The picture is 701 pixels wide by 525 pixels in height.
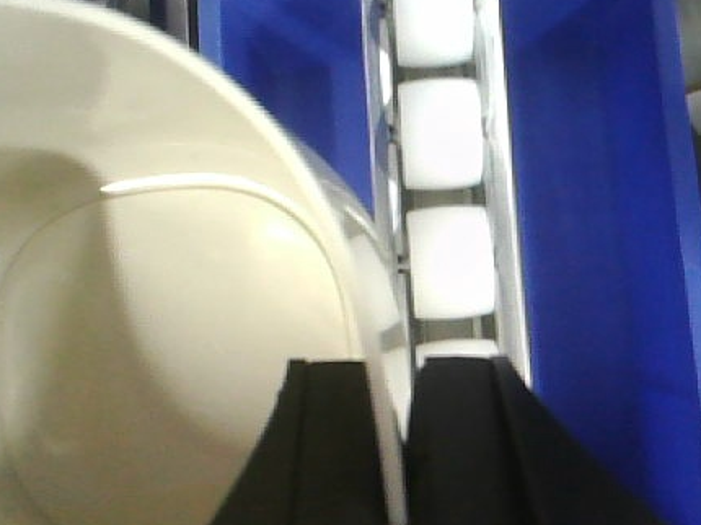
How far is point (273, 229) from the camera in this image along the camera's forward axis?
0.176m

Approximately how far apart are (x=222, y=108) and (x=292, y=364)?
0.051 meters

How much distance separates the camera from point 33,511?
18.5 centimetres

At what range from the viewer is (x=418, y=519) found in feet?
0.275

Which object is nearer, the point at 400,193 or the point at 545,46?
the point at 400,193

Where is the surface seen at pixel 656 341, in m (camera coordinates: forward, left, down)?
(0.624, -0.234, 0.060)

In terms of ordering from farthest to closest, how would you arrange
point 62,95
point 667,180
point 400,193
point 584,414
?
point 584,414, point 667,180, point 400,193, point 62,95

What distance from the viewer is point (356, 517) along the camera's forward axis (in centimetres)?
8.2

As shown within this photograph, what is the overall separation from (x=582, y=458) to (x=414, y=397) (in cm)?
2.5

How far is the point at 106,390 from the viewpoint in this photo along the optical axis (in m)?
0.184

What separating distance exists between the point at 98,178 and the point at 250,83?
50.4 cm

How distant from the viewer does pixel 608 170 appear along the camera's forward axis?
27.78 inches

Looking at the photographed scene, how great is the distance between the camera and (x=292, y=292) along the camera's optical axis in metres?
0.177

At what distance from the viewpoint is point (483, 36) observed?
0.701 feet

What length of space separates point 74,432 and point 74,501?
1.4 cm

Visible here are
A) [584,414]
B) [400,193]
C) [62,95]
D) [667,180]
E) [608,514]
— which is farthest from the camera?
[584,414]

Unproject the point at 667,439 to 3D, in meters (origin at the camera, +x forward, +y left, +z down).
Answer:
(0.617, -0.238, 0.132)

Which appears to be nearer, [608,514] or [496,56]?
[608,514]

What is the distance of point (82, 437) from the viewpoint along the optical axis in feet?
0.605

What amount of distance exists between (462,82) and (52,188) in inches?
4.07

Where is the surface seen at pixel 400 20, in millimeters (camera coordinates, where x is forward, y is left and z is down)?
(216, -13, -66)

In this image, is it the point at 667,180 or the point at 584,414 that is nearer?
the point at 667,180

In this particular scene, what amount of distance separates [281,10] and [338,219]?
20.92 inches
